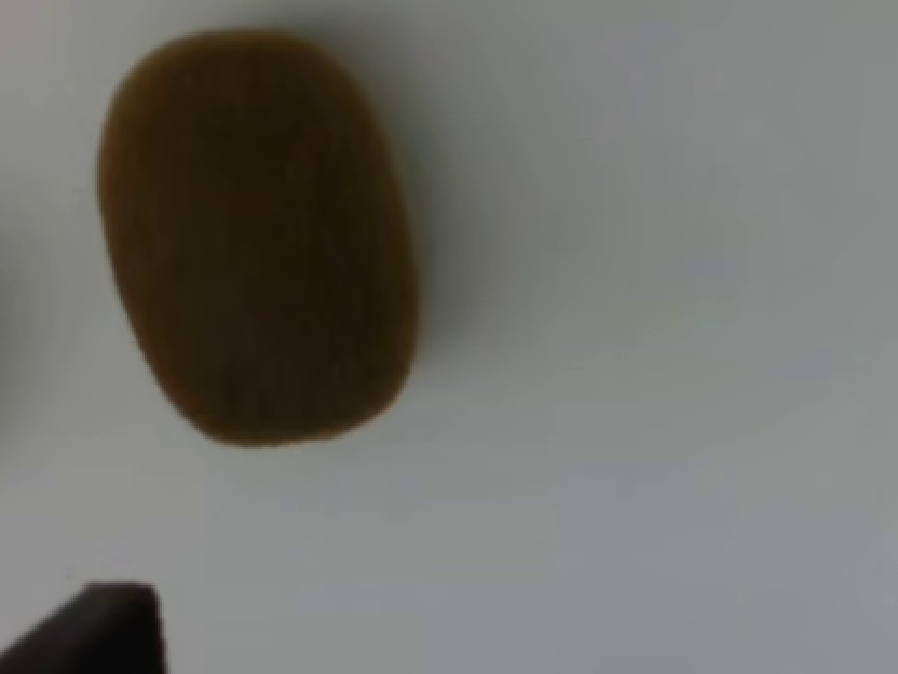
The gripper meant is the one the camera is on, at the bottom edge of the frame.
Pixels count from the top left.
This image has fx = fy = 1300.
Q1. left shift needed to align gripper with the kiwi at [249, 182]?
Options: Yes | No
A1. Yes

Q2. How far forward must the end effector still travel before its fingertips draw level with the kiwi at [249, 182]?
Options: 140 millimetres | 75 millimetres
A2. 140 millimetres

